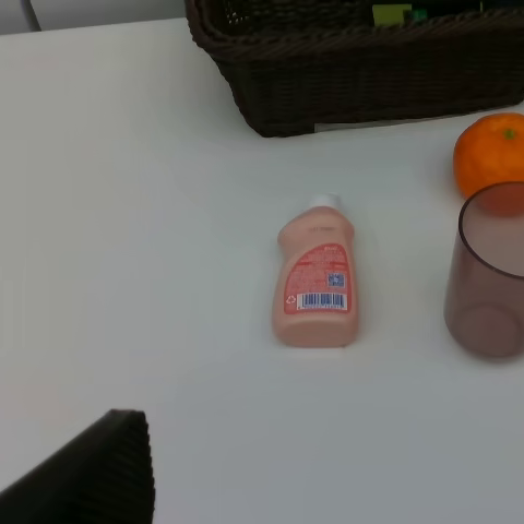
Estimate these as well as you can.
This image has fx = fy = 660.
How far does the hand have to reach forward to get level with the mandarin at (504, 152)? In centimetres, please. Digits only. 35.0
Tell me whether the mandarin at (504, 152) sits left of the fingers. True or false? False.
